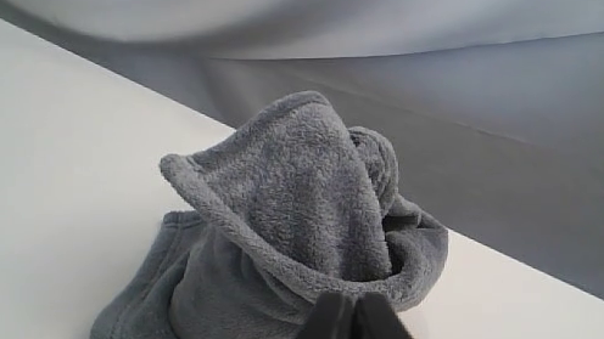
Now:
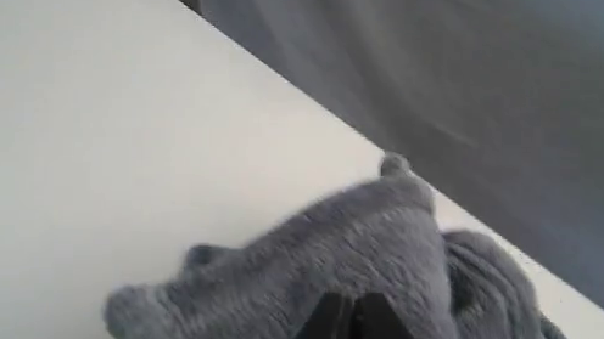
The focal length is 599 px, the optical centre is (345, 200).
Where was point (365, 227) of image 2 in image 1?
[300, 111]
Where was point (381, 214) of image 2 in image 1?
[307, 105]
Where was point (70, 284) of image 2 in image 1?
[80, 245]
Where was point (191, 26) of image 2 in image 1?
[141, 94]
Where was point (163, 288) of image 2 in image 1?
[190, 156]
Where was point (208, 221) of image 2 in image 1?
[177, 203]
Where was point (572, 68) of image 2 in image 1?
[423, 130]
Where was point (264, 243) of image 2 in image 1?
[245, 130]
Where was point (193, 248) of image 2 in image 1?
[170, 215]
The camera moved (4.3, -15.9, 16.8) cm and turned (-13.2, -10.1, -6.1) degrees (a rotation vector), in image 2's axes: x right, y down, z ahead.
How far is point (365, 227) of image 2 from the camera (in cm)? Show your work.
In image 1: (300, 111)
Lens distortion: small
With the camera's turn undone = (300, 111) rotated by (13.2, 10.1, 6.1) degrees = (425, -37)
Parallax in y = -37 - 227 = -264 px
Pixels from centre = -37 - 200 = -237 px
Depth = (focal length · move down - pixels from centre · move ahead) / parallax = (599 · (-15.9) - (-237) · 16.8) / (-264) = (-9524.1 - (-3981.6)) / (-264) = -5542.5 / (-264) = 21.0 cm
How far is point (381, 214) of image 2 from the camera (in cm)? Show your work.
In image 1: (307, 105)
Lens distortion: small
With the camera's turn undone = (307, 105) rotated by (13.2, 10.1, 6.1) degrees = (433, -44)
Parallax in y = -44 - 214 = -258 px
Pixels from centre = -44 - 200 = -244 px
Depth = (focal length · move down - pixels from centre · move ahead) / parallax = (599 · (-15.9) - (-244) · 16.8) / (-258) = (-9524.1 - (-4099.2)) / (-258) = -5424.9 / (-258) = 21.0 cm
